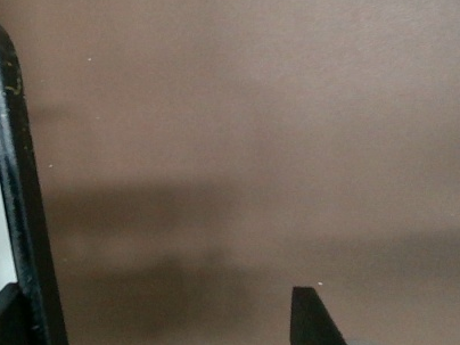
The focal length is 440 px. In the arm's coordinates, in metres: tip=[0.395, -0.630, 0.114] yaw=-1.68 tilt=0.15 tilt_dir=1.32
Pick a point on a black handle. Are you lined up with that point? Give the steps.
Black handle: at (10, 197)
Going straight down, the gripper lands at: (203, 226)
Error right in the image ~ -0.040 m
Error up in the image ~ 0.048 m
Image right, in the arm's axes = (cos(yaw), sin(yaw)) = (cos(-1.68), sin(-1.68)) = (-0.109, -0.994)
Image up, in the arm's axes = (-sin(yaw), cos(yaw)) = (0.994, -0.109)
Move = error right * image right + error up * image up = -0.040 * (-0.109, -0.994) + 0.048 * (0.994, -0.109) = (0.052, 0.035) m
Target = tip + move = (0.395, -0.630) + (0.052, 0.035) = (0.447, -0.595) m
Length of the move = sqrt(0.052**2 + 0.035**2) = 0.063 m
Lined up (within 0.02 m)? 0.063 >= 0.02, so no
